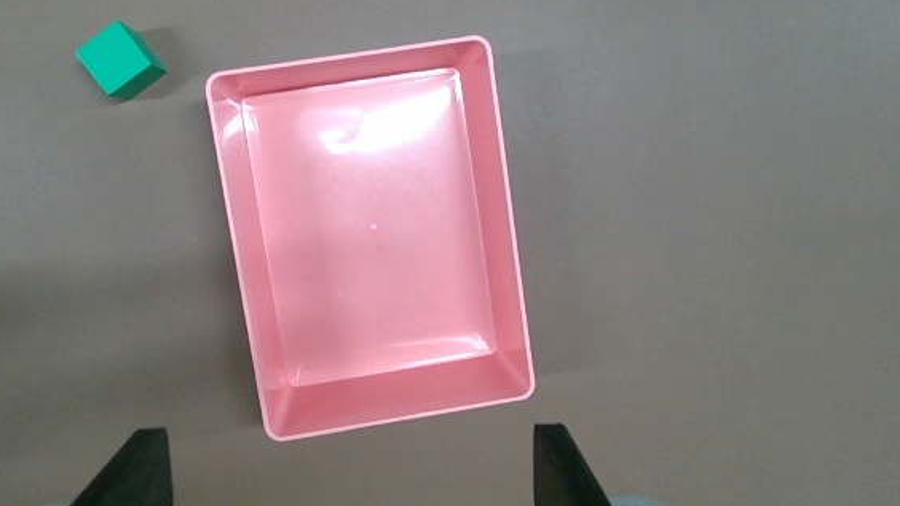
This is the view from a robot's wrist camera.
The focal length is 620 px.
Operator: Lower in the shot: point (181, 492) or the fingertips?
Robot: Point (181, 492).
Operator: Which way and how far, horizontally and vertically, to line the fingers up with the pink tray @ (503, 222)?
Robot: Right by 11.4cm, up by 0.3cm.
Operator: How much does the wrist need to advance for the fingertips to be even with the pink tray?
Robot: 39.5cm.
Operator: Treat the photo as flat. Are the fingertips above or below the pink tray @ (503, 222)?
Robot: Below.
